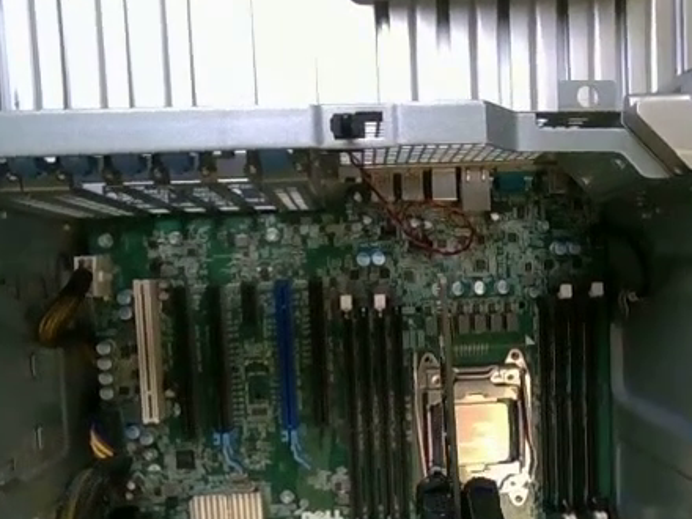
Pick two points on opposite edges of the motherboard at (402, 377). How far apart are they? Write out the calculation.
True size ~ 31.9 cm
Edges: (97, 400), (605, 363)
Size in pixels = sqrt((605 - 97)**2 + (400 - 363)**2) = 509 px
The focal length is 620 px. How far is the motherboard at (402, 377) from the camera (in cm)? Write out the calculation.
Depth = focal length * true size / size in pixels = 620 * 31.9 / 509 = 38.9 cm
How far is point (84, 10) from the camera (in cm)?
37.7
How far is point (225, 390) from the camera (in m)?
0.379
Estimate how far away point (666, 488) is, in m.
0.337
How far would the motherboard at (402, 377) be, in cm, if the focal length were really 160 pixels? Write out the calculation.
Depth = focal length * true size / size in pixels = 160 * 31.9 / 509 = 10.0 cm
